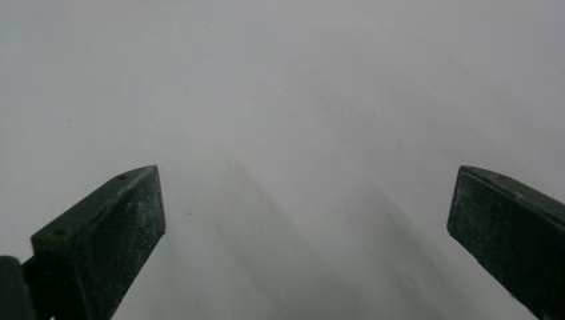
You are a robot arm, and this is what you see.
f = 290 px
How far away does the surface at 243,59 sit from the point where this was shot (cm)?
About 15.3 cm.
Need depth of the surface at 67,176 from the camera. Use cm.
About 13.0 cm.
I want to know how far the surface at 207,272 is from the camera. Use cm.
About 11.3 cm.
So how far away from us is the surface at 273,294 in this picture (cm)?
About 11.0 cm.
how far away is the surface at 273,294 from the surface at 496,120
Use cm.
About 12.6 cm.
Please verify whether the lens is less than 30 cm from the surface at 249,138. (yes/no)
Yes.
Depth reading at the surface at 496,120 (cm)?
About 13.3 cm.
